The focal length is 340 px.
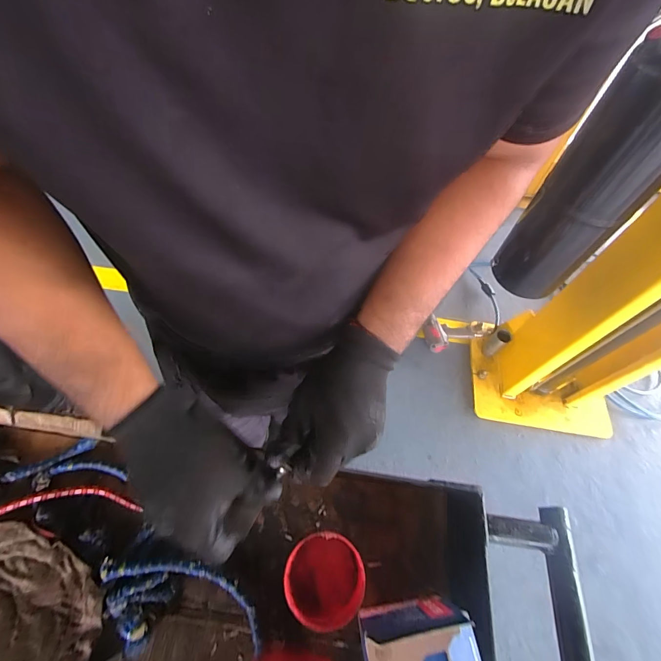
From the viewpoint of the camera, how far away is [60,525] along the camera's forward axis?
326 mm

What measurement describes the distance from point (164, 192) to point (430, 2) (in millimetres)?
146

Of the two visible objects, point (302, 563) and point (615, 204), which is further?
point (615, 204)

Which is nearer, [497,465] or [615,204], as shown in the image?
[615,204]

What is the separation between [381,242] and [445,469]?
1.176 m

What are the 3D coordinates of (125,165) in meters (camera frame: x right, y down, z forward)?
(-0.098, -0.079, 0.164)

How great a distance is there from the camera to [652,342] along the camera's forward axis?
3.327ft

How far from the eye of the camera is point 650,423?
1464 millimetres

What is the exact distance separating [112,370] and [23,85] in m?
0.172

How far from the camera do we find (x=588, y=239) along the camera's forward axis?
2.459 feet

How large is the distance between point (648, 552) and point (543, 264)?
1.149 metres

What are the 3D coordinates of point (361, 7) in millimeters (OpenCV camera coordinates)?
(12, -126, 134)

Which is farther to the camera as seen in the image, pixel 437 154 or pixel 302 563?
pixel 302 563

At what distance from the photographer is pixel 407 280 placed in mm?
316

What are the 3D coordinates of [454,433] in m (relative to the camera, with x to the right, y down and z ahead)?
(0.469, 0.388, 1.299)

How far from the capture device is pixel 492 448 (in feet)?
4.214

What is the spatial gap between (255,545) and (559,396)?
1.406m

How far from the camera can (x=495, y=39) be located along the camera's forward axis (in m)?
0.152

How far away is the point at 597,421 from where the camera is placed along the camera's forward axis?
52.80 inches

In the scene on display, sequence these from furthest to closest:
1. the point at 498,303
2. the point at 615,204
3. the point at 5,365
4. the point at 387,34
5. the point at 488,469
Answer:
the point at 498,303, the point at 488,469, the point at 5,365, the point at 615,204, the point at 387,34

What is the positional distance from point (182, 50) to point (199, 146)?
0.124 feet

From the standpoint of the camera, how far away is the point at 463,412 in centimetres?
134.4

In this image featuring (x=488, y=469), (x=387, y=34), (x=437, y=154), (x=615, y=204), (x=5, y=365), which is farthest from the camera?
(x=488, y=469)
